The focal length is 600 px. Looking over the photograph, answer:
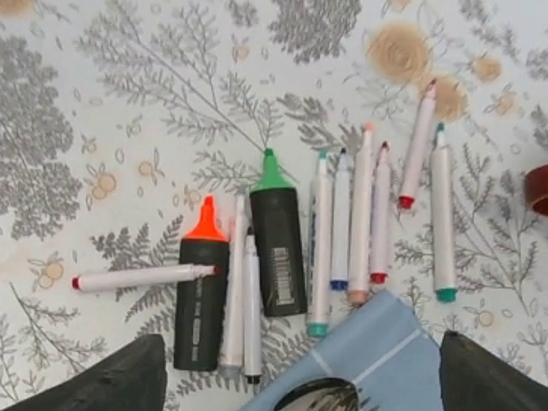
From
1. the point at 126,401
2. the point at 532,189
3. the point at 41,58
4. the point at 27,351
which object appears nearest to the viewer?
the point at 126,401

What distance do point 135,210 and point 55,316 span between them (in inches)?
2.96

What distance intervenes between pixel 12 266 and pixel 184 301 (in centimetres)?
10.3

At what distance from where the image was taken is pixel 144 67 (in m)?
0.38

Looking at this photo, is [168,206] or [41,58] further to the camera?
[41,58]

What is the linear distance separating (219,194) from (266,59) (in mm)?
93

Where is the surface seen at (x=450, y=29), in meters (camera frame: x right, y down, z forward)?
(0.116, -0.114, 0.396)

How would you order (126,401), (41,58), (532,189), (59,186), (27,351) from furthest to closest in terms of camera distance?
(41,58) → (59,186) → (27,351) → (532,189) → (126,401)

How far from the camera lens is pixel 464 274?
348mm

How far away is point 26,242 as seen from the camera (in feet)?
1.15

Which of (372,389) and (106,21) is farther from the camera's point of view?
(106,21)

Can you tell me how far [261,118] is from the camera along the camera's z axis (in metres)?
0.38

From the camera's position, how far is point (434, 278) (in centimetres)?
34.6

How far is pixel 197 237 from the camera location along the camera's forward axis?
33.5cm

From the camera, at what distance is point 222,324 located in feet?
1.08

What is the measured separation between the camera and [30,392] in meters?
0.33

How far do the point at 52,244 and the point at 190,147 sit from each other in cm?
9.9

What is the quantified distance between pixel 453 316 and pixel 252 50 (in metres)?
0.21

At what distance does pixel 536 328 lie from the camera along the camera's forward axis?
0.34 meters

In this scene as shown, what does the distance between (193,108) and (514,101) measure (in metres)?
0.20

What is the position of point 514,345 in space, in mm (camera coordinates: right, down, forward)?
(142, 82, 335)

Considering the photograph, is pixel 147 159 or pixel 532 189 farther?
pixel 147 159

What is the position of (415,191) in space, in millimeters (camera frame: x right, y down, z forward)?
(85, -8, 354)
